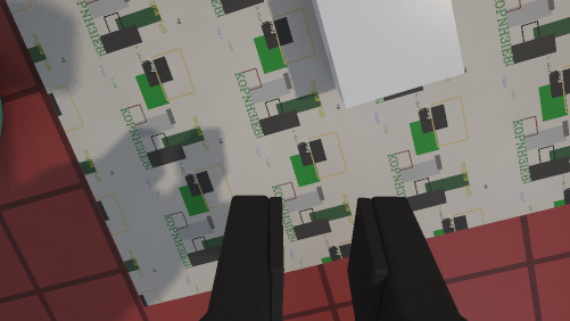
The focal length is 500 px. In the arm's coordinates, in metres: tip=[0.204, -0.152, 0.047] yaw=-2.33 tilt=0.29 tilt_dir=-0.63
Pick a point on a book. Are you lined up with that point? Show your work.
Book: pixel (272, 120)
Where the gripper would land: (302, 108)
Offset right in the picture: about -0.013 m
Offset up in the picture: about -0.005 m
Picture right, in the arm's axes = (cos(yaw), sin(yaw)) = (cos(-2.33), sin(-2.33)) = (-0.688, -0.725)
Picture up, in the arm's axes = (-sin(yaw), cos(yaw)) = (0.725, -0.688)
Move = offset right * picture right + offset up * picture up = -0.013 * (-0.688, -0.725) + (-0.005) * (0.725, -0.688) = (0.005, 0.013) m
New position = tip + move = (0.204, -0.152) + (0.005, 0.013) = (0.209, -0.139) m
Length of the move = sqrt(0.005^2 + 0.013^2) = 0.014 m
Lined up (within 0.02 m)? 0.014 < 0.02, so yes
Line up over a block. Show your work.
Block: pixel (388, 31)
Where the gripper would land: (302, 108)
Offset right in the picture: about 0.026 m
Offset up in the picture: about 0.036 m
Picture right, in the arm's axes = (cos(yaw), sin(yaw)) = (cos(-2.33), sin(-2.33)) = (-0.688, -0.725)
Picture up, in the arm's axes = (-sin(yaw), cos(yaw)) = (0.725, -0.688)
Move = offset right * picture right + offset up * picture up = 0.026 * (-0.688, -0.725) + 0.036 * (0.725, -0.688) = (0.008, -0.044) m
New position = tip + move = (0.204, -0.152) + (0.008, -0.044) = (0.212, -0.196) m
Length of the move = sqrt(0.008^2 + (-0.044)^2) = 0.045 m
Lined up before moving (within 0.02 m)? 0.045 >= 0.02, so no
